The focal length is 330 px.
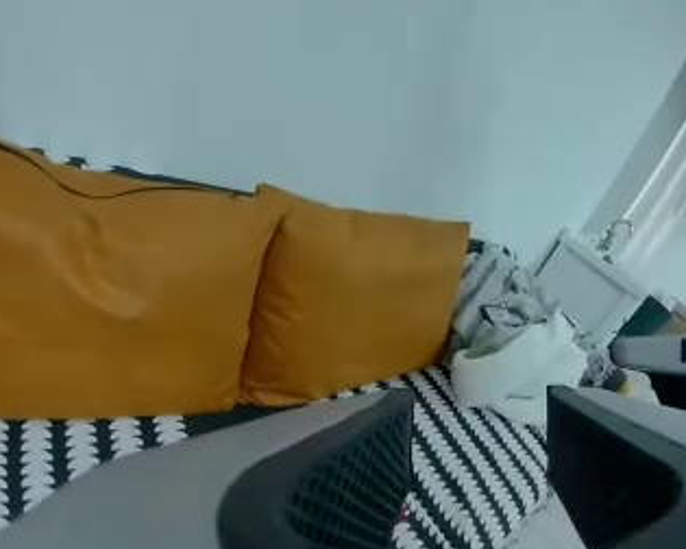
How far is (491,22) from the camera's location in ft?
1.73

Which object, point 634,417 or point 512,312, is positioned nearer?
point 634,417

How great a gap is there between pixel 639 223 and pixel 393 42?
3.41 m

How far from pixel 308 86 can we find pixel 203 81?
0.16m

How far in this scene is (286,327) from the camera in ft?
1.86

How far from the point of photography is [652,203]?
2255mm

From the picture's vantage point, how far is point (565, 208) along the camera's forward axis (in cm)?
118.0

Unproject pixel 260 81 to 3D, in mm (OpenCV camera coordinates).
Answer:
(-147, -291, 490)

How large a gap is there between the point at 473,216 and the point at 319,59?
0.64 metres

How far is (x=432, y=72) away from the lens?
57.6 cm

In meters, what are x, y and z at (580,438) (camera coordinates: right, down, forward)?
(0.056, 0.045, 0.065)

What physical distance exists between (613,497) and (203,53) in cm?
59.3

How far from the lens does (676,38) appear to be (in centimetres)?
72.6

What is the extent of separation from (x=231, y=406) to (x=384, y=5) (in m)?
0.72

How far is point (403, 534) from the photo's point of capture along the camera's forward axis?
1.561 feet

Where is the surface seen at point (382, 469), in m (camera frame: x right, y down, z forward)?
(0.007, 0.052, 0.085)

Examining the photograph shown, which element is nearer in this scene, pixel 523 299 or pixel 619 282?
pixel 523 299

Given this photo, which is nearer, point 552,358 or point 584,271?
point 552,358

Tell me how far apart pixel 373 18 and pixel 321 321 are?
523 millimetres

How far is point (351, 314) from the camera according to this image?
2.018ft

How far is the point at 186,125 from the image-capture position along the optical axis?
0.49m

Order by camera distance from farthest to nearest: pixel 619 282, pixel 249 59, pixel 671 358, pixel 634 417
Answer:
1. pixel 619 282
2. pixel 249 59
3. pixel 671 358
4. pixel 634 417

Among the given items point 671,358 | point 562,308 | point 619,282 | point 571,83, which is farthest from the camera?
point 562,308
